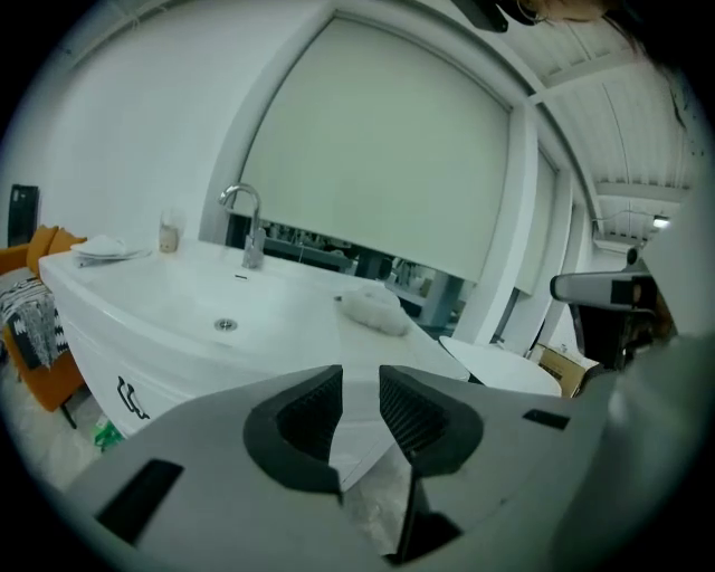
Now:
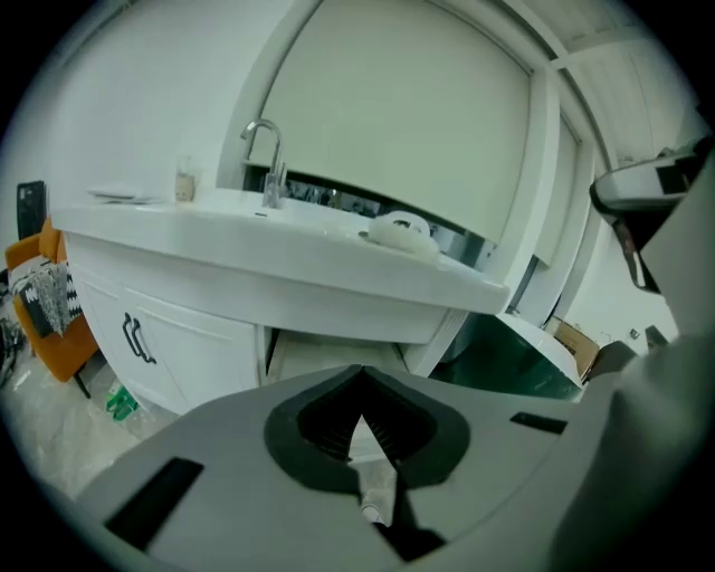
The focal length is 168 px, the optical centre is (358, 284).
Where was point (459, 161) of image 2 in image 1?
[438, 206]
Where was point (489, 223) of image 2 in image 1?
[469, 263]
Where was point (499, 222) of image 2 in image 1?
[479, 261]
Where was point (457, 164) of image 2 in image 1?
[436, 210]
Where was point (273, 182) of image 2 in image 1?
[252, 245]
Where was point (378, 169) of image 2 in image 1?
[358, 219]
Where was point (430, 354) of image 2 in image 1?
hidden
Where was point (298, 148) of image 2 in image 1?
[282, 195]
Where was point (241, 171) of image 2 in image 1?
[225, 218]
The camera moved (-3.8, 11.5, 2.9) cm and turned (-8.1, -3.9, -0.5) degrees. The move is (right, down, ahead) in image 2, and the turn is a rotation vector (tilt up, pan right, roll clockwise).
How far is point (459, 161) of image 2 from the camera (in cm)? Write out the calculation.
Same point in image 1: (438, 206)
Lens distortion: too large to triangulate
Depth by eye ≈ 66.6 cm
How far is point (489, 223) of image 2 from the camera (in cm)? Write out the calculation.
Same point in image 1: (469, 263)
Lens distortion: too large to triangulate
Depth by eye ≈ 83.7 cm
